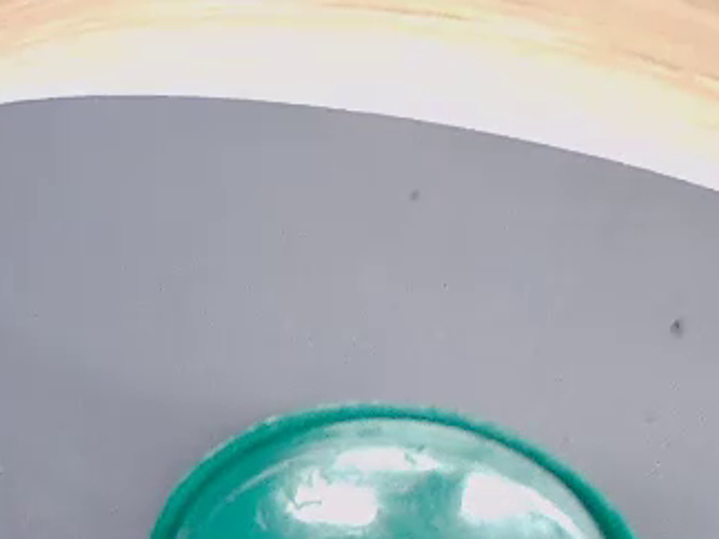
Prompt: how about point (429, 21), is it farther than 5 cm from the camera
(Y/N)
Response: Y

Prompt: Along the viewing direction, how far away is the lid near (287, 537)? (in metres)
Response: 0.088 m

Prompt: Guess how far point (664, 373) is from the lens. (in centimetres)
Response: 9.1 cm

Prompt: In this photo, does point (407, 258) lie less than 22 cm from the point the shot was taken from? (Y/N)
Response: Y

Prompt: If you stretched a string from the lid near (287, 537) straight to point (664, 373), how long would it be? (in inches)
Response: 2.6 in

